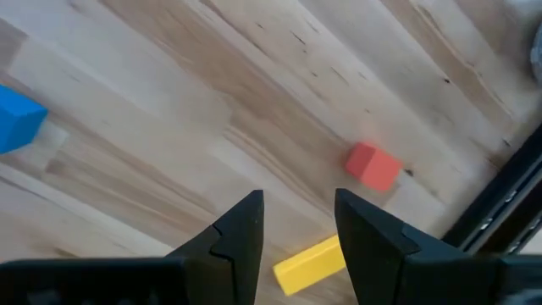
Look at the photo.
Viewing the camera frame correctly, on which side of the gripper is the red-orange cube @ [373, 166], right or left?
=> Right
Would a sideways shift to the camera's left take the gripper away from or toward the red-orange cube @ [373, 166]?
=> Away from
